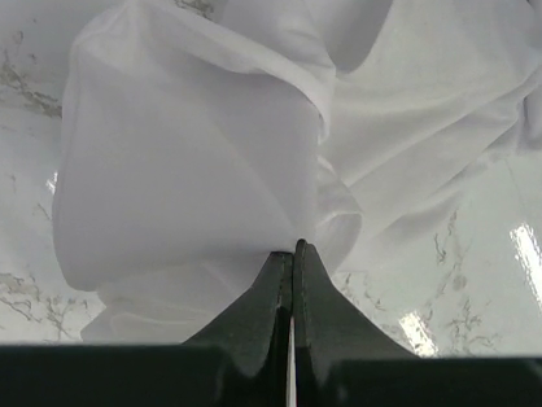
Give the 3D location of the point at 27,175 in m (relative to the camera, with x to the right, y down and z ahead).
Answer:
(-0.133, -0.015, 0.284)

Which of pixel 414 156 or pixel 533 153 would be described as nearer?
pixel 414 156

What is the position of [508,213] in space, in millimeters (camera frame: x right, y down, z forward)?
(188, 8, 393)

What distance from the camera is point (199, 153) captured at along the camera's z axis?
0.624ft

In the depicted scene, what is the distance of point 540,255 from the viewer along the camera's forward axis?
0.414 metres

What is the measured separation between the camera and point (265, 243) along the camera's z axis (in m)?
0.172

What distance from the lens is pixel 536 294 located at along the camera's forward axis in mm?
423

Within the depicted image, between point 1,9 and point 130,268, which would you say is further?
point 1,9

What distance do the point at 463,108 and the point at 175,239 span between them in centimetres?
22.3

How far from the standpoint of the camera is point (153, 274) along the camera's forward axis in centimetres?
19.6

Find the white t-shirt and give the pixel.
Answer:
[213, 138]

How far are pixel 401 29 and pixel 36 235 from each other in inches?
9.53

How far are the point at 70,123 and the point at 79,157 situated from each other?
1.4 centimetres

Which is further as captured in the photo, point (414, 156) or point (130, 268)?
point (414, 156)

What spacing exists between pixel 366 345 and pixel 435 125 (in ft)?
0.882

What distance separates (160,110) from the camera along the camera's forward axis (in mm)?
196

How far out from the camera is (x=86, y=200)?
20.2 cm

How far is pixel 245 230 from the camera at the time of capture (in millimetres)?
177
